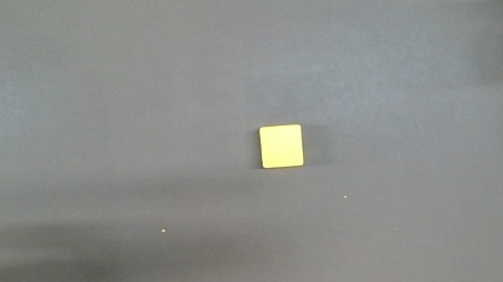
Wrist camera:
How wide is the block near [280, 141] where the fingers would close on it?
[A] 0.129 m
[B] 0.049 m
[C] 0.080 m
=> B
